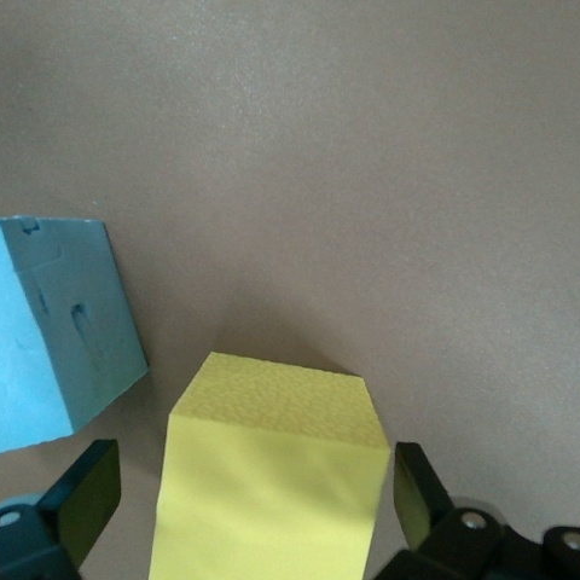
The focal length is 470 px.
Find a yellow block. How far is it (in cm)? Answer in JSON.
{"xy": [278, 452], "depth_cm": 12.0}
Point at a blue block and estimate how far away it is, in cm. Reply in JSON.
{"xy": [18, 344], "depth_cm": 12.3}
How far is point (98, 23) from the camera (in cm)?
16.7
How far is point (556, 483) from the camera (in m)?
0.19
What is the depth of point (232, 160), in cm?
17.3
